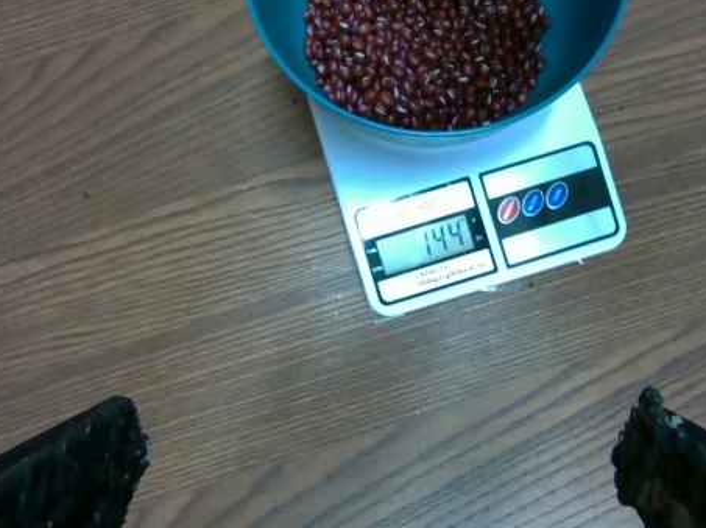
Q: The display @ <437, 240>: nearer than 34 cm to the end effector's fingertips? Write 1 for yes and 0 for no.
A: 1
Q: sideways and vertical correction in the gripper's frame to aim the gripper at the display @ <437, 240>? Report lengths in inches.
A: right: 1.0 and down: 1.9
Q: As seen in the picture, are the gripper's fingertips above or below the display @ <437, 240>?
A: below
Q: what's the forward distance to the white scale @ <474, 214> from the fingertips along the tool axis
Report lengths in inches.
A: 7.6
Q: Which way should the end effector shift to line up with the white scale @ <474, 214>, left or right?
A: right
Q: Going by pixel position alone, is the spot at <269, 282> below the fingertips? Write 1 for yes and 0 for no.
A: 0
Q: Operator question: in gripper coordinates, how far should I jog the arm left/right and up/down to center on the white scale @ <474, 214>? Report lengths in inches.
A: right: 1.9 and down: 1.4
